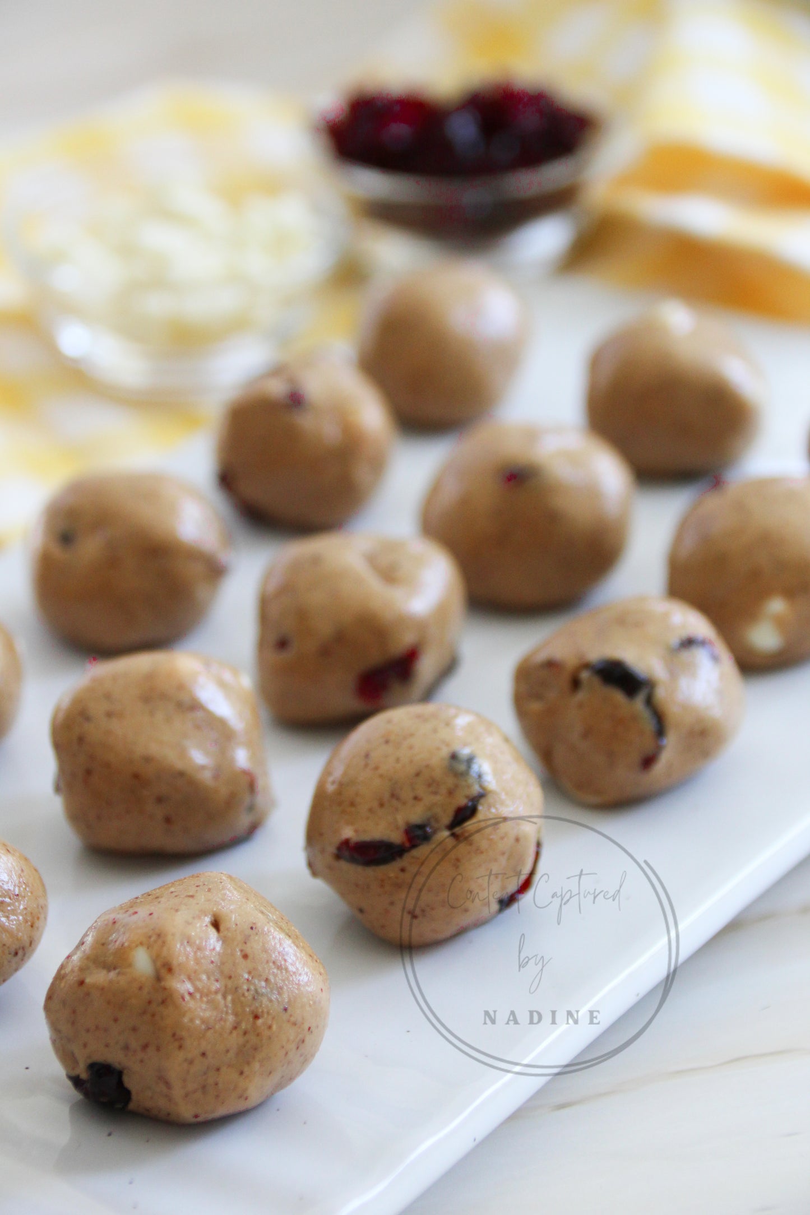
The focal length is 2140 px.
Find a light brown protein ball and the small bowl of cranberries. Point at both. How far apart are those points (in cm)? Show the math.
Light brown protein ball: at (188, 1002), depth ≈ 26.4 cm
Small bowl of cranberries: at (462, 160), depth ≈ 49.0 cm
Gap in the image plane ≈ 15.7 cm
Depth gap = 49.0 - 26.4 = 22.6 cm
Distance = sqrt(gap in the image plane^2 + depth gap^2) = sqrt(15.7^2 + 22.6^2) = 27.5 cm
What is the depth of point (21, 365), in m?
0.475
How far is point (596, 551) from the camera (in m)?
0.365
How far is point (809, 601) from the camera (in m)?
0.337
